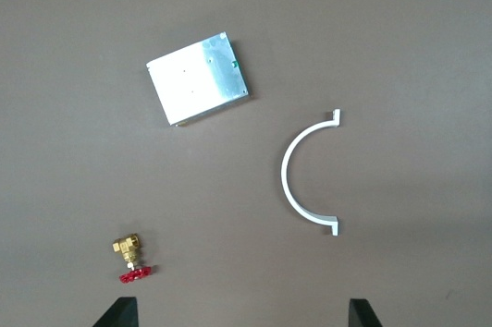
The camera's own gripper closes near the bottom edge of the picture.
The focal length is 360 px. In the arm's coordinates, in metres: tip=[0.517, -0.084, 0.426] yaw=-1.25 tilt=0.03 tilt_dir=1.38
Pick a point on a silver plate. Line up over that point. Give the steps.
Silver plate: pixel (198, 79)
Going straight down, the gripper lands at: (267, 201)
Gap right in the picture ≈ -0.099 m
Gap up in the picture ≈ 0.193 m
Picture right, in the arm's axes = (cos(yaw), sin(yaw)) = (cos(-1.25), sin(-1.25)) = (0.315, -0.949)
Picture up, in the arm's axes = (-sin(yaw), cos(yaw)) = (0.949, 0.315)
Move = gap right × picture right + gap up × picture up = -0.099 × (0.315, -0.949) + 0.193 × (0.949, 0.315) = (0.152, 0.155) m
Goal = tip + move = (0.517, -0.084) + (0.152, 0.155) = (0.669, 0.071) m
Distance to move = √(0.152² + 0.155²) = 0.217 m
Already lined up (within 0.02 m)? 0.217 ≥ 0.02, so no
